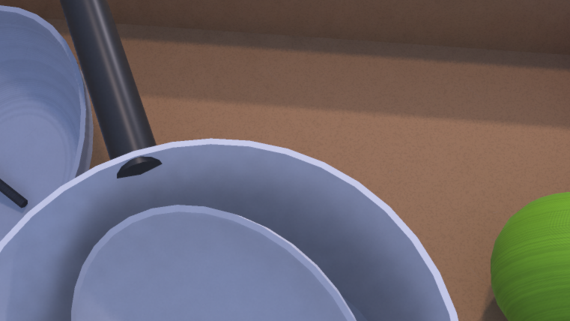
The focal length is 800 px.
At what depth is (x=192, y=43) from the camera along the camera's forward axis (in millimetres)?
534

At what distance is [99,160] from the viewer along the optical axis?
0.49 metres

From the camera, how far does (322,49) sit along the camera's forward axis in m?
0.53

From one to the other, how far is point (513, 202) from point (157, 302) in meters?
0.21

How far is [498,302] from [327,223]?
0.317 ft

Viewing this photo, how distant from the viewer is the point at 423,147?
0.49 meters

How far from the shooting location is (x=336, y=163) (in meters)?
0.48

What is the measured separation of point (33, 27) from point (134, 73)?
0.325ft

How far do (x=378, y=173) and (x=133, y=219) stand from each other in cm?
18.1

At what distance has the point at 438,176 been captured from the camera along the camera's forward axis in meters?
0.48

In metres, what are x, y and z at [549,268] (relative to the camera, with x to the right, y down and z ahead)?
(0.121, 0.049, 0.370)

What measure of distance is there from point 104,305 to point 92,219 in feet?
0.14

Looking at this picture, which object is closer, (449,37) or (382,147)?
(382,147)

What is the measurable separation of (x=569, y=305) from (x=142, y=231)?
19.5 cm

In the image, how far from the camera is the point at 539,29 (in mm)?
509

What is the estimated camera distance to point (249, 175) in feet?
1.23

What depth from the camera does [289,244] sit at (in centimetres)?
31.8

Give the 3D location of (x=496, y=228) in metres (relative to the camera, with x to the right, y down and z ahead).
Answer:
(0.121, 0.039, 0.462)

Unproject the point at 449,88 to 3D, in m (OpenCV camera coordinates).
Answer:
(0.105, -0.046, 0.514)
